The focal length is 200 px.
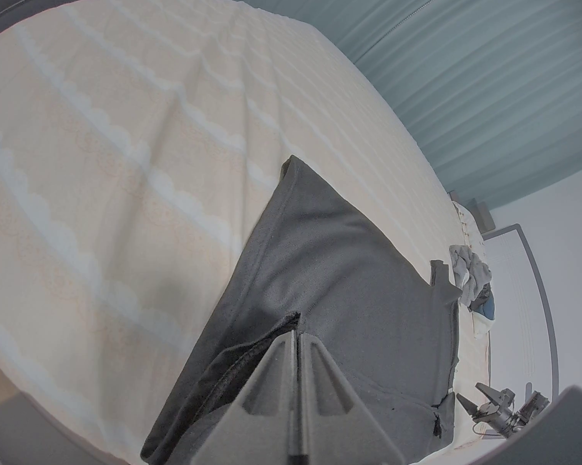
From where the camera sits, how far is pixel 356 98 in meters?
0.543

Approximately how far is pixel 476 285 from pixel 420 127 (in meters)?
1.208

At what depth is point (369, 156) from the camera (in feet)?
1.283

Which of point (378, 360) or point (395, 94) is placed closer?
point (378, 360)

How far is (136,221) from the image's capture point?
110 mm

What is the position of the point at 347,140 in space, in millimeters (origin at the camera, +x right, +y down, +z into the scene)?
(106, -175, 349)

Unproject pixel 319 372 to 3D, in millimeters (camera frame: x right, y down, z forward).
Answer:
(10, 49, 60)

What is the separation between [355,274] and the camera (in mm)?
216

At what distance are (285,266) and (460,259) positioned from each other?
747mm

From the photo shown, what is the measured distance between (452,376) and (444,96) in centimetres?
156.8

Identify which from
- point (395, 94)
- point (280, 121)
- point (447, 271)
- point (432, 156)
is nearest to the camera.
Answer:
point (280, 121)

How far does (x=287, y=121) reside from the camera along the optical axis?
24.9 cm

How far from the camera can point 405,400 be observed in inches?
7.57

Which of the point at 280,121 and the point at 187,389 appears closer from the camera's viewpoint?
the point at 187,389

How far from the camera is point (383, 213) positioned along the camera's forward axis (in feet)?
1.090

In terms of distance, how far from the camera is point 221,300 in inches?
4.95

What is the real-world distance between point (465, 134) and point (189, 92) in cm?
173.8

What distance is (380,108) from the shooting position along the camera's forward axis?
0.742m

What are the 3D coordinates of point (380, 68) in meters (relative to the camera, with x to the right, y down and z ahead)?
(0.585, -1.101, 1.019)

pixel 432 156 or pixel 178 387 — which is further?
pixel 432 156

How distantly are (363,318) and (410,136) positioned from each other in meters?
1.226

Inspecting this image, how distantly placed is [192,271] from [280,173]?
13.1 centimetres

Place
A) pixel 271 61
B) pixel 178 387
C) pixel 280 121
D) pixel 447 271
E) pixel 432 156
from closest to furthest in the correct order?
pixel 178 387
pixel 280 121
pixel 271 61
pixel 447 271
pixel 432 156
